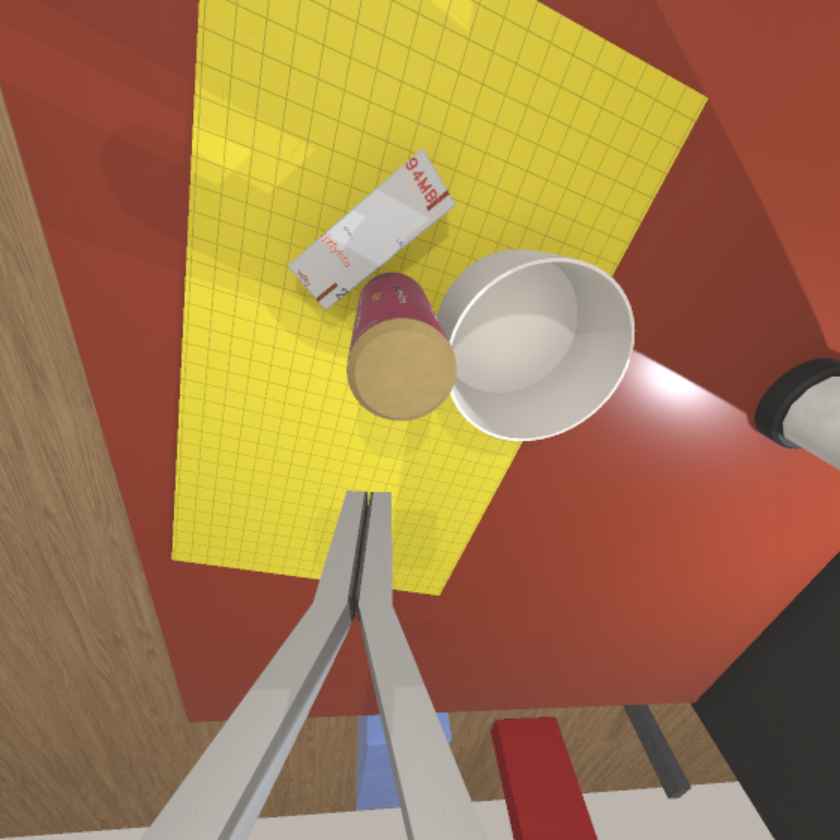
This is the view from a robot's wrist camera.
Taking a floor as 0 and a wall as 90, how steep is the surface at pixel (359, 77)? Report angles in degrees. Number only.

0

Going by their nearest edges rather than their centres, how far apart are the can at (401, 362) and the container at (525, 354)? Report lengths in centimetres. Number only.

0.6

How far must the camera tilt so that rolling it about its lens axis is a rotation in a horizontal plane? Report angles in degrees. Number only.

30

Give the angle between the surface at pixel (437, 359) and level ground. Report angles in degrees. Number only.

1

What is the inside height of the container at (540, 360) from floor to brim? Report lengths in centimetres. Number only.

7.0

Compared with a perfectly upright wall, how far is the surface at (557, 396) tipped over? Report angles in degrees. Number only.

3

